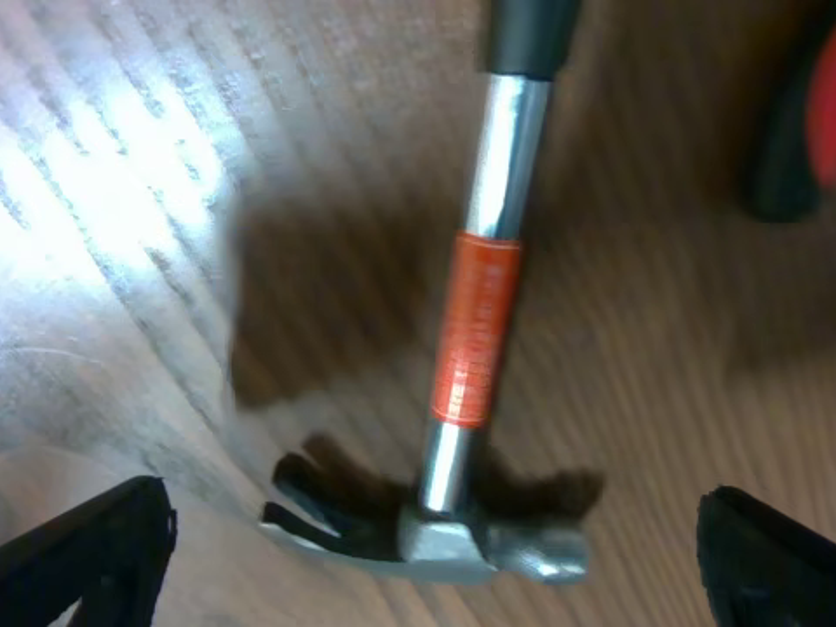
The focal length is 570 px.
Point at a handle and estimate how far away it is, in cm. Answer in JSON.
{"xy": [526, 33], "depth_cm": 8.1}
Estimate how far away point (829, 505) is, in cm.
13.6
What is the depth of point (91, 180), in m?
0.09
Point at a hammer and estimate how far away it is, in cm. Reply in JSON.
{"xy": [432, 540], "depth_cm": 11.3}
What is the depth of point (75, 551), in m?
0.07
